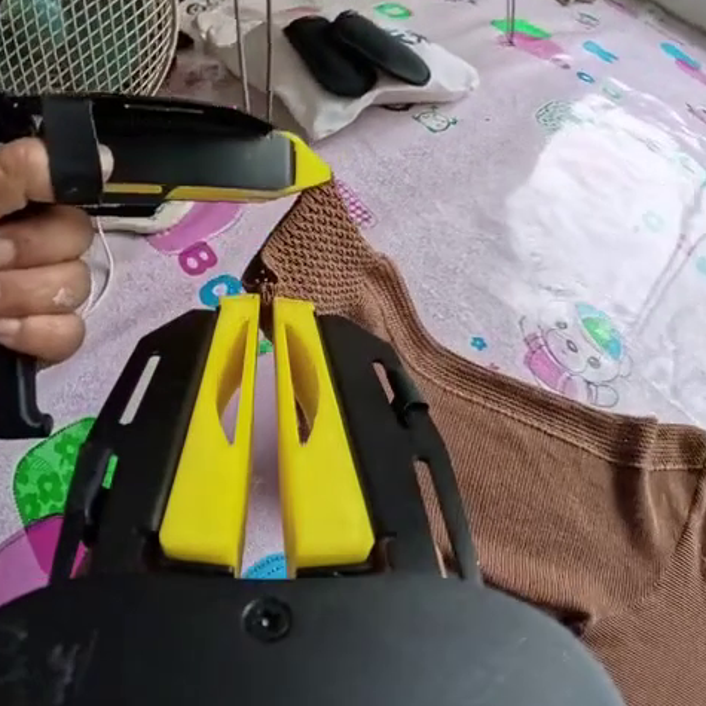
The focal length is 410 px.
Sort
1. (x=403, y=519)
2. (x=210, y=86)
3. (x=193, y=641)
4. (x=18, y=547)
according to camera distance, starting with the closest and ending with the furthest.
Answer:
(x=193, y=641) → (x=403, y=519) → (x=18, y=547) → (x=210, y=86)

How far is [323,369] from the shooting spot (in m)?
0.10

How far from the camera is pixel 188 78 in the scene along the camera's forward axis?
1.895ft

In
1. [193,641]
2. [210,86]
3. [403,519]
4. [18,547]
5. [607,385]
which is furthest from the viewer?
[210,86]

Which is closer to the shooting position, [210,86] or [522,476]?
[522,476]

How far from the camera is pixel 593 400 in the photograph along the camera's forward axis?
14.45 inches

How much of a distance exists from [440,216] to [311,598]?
455 millimetres

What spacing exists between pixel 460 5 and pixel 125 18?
2.977 ft

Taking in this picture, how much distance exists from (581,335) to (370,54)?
0.42 metres

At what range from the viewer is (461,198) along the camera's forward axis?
46.8 centimetres

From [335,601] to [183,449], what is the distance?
0.129ft

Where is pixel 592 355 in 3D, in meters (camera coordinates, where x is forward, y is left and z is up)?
(0.387, -0.239, -0.009)

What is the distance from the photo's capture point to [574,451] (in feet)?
1.12

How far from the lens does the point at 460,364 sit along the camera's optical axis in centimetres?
37.0

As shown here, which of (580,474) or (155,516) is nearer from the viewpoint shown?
(155,516)

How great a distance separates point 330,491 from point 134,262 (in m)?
0.42

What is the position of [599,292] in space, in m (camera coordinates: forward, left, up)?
(0.421, -0.274, 0.057)

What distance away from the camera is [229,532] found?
0.06 metres

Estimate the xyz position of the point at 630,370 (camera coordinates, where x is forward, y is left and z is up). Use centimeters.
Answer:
(38.2, -28.3, -2.6)

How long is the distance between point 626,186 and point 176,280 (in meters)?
0.61

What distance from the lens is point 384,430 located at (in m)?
0.08

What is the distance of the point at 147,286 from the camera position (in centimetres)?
38.7

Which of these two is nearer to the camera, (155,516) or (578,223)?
(155,516)
